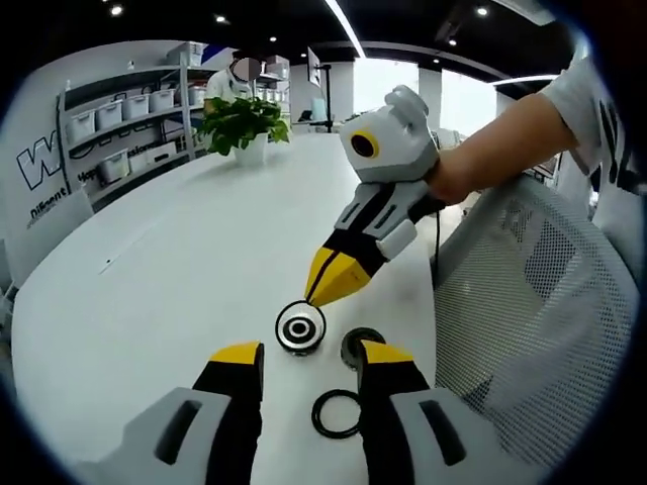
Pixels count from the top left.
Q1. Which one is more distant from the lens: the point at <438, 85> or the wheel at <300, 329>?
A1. point at <438, 85>

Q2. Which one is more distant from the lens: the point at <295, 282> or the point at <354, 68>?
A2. point at <354, 68>

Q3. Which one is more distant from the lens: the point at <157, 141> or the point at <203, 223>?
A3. point at <157, 141>

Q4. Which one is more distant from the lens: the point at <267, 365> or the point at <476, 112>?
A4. point at <476, 112>

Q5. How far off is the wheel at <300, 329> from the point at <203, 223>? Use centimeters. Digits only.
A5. 33.4

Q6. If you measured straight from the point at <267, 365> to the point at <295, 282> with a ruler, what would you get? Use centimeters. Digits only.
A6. 11.7

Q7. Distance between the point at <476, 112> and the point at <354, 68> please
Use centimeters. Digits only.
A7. 336.2

